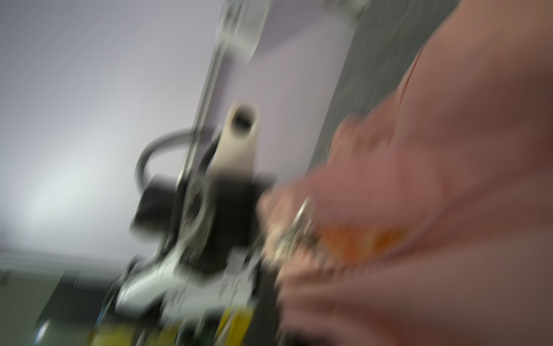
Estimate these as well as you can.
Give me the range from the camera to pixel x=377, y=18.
Approximately 21 in.
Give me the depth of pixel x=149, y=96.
Looks like 23 in.
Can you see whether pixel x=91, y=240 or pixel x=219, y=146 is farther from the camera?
Pixel x=91, y=240 is more distant.
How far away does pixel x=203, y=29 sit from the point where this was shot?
The camera is 23 in from pixel x=203, y=29.
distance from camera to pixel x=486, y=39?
The camera is 8 in from pixel x=486, y=39.
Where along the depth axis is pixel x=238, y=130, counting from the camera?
About 8 in from the camera.
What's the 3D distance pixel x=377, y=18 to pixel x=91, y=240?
roughly 41 in
